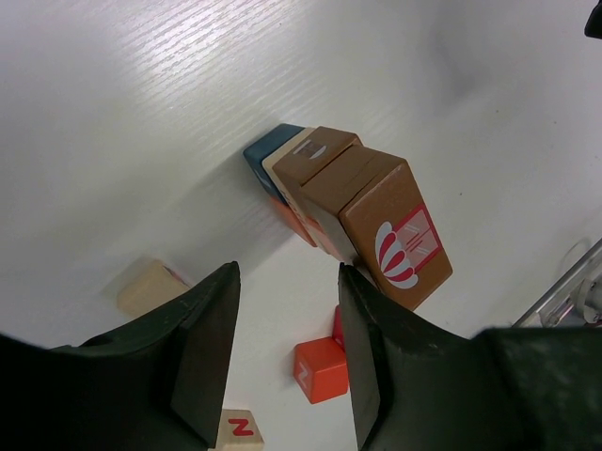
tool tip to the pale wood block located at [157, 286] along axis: 17 millimeters
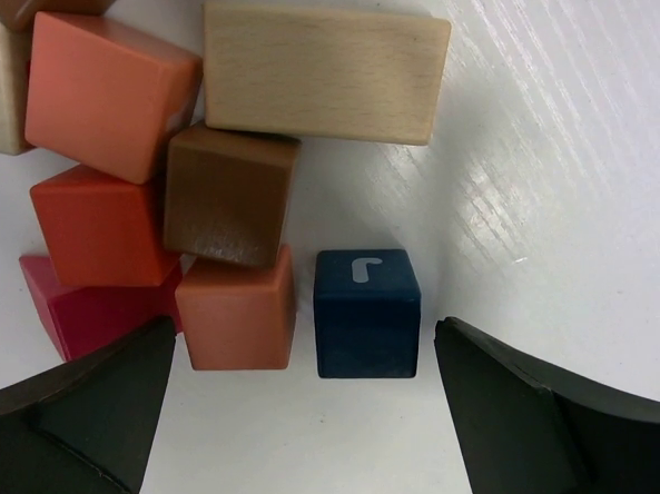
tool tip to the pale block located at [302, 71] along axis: 24 millimeters
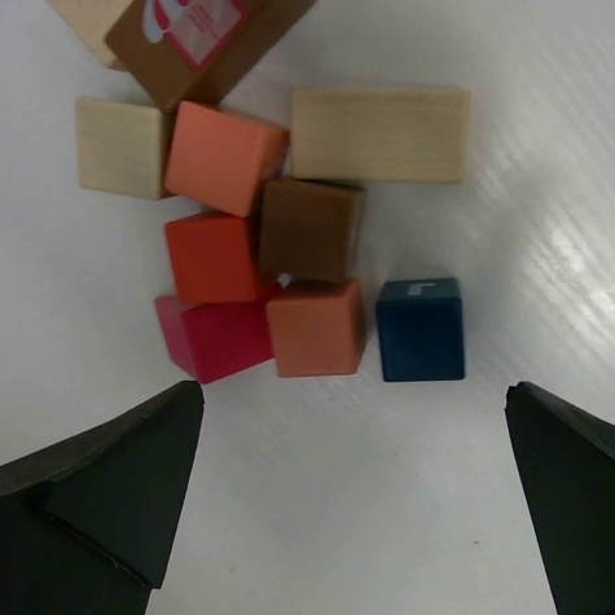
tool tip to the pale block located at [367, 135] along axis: 75 millimeters
